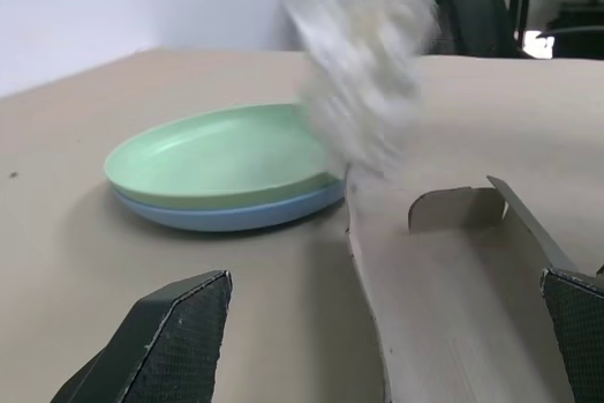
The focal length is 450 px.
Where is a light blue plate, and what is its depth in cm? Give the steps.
Location: (258, 216)
Endpoints: (137, 213), (329, 204)
Size in pixels = √((329 − 137)² + (213 − 204)²) = 192 px
Real size ≈ 11.5 cm
Distance = focal length × real size / size in pixels = 450 × 11.5 / 192 = 27.0 cm
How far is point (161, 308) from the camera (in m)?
0.074
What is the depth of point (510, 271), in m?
0.231
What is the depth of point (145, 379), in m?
0.064
